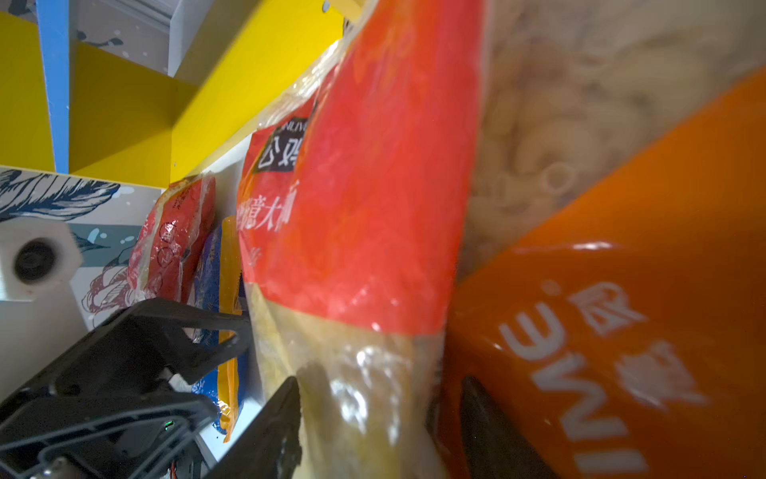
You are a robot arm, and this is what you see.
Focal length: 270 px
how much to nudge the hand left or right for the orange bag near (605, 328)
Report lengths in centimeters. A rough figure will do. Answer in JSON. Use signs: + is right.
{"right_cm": 5}
